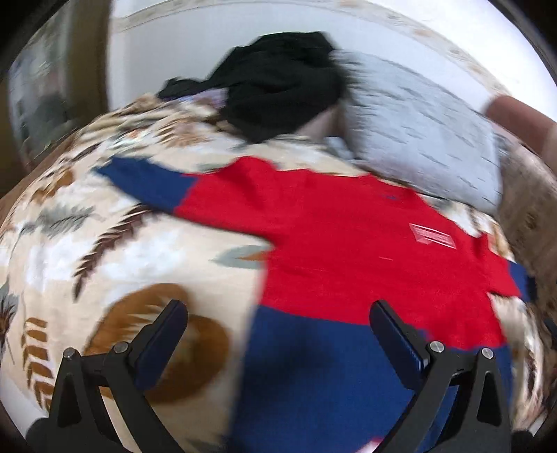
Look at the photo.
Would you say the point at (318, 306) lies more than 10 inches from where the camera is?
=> no
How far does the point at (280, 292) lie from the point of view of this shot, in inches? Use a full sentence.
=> The camera is separated from the point at (280, 292) by 7.5 inches.
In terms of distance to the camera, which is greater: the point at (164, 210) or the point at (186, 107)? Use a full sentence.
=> Of the point at (164, 210) and the point at (186, 107), the more distant from the viewpoint is the point at (186, 107).
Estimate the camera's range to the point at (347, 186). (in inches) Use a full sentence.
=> The point at (347, 186) is at a depth of 13.5 inches.
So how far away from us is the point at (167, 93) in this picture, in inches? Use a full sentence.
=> In this image, the depth of the point at (167, 93) is roughly 23.7 inches.
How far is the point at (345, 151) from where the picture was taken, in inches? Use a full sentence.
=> The distance from the camera to the point at (345, 151) is 16.4 inches.
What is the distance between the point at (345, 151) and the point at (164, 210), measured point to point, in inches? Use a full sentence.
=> The point at (345, 151) and the point at (164, 210) are 14.7 inches apart.
